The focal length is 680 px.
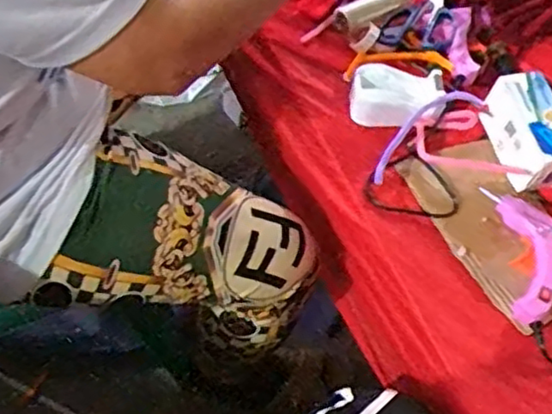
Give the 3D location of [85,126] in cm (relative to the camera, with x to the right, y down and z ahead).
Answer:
(-19.4, -8.1, 68.9)

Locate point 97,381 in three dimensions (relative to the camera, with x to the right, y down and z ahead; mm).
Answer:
(-305, 298, 1138)

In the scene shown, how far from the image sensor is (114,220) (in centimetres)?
67.0

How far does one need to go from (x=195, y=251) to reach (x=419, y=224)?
0.225 meters

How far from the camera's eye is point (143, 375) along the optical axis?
44.45 inches

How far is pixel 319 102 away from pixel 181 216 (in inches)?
8.75

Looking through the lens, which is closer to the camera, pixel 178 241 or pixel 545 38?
pixel 178 241

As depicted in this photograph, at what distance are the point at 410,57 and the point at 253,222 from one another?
0.276m

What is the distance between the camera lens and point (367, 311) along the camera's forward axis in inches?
29.01

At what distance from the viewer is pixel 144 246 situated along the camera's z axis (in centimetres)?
68.6

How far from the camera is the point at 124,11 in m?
0.543

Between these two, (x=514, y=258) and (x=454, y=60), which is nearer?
(x=514, y=258)

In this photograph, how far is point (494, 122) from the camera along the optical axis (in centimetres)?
73.1

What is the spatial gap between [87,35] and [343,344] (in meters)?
0.796

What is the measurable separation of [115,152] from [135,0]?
0.647ft

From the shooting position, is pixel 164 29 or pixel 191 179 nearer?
pixel 164 29

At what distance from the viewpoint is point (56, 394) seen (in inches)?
44.72

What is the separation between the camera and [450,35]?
2.614ft

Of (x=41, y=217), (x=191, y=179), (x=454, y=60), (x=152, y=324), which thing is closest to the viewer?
(x=41, y=217)

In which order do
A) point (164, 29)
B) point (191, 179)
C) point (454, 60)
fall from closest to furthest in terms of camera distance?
point (164, 29), point (191, 179), point (454, 60)

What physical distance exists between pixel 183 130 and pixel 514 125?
2.912 ft

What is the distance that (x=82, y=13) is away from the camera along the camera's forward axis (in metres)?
0.532

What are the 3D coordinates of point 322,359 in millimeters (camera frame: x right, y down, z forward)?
(78, 257, 1139)
